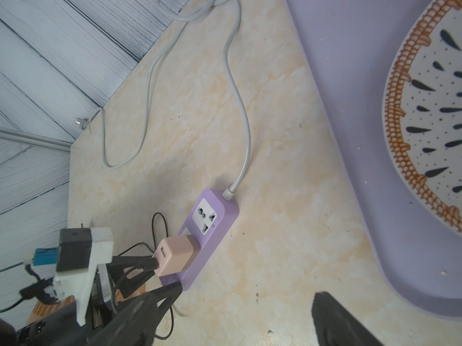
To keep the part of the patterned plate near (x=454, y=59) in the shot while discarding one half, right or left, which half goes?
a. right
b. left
b.
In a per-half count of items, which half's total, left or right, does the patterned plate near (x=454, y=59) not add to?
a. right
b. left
b.
